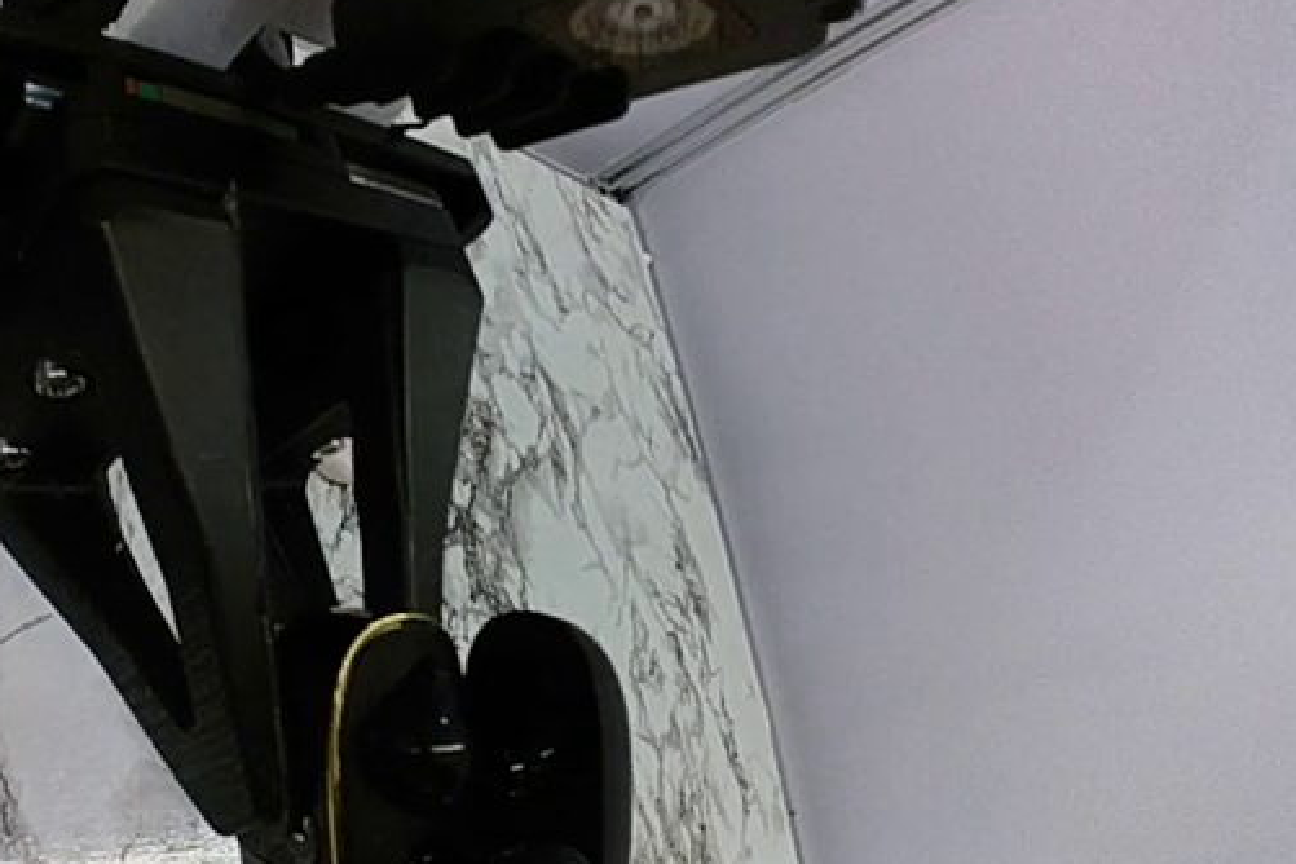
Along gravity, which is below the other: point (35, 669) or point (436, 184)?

Point (35, 669) is lower.

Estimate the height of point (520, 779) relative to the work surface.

It's 276 mm up.

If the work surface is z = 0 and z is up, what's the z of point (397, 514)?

It's 268 mm up.

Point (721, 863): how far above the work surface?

It's 0 mm up.

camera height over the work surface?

It's 357 mm up.

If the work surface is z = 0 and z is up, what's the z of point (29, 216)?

It's 265 mm up.

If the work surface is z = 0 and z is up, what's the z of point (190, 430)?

Its height is 272 mm.

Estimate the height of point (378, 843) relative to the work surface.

Its height is 266 mm.

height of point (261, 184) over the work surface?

Its height is 277 mm.

